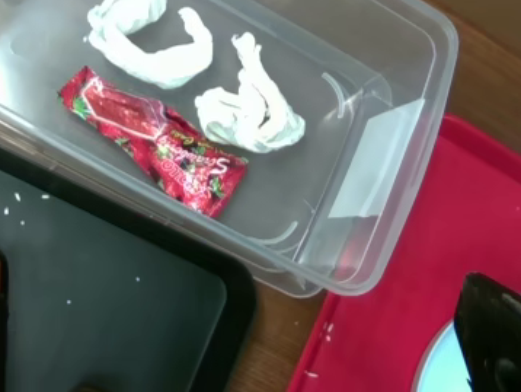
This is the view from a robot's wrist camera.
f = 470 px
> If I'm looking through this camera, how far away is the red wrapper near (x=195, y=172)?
322 millimeters.
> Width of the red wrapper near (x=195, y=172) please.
43 millimeters.
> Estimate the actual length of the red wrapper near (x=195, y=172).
134 millimeters.
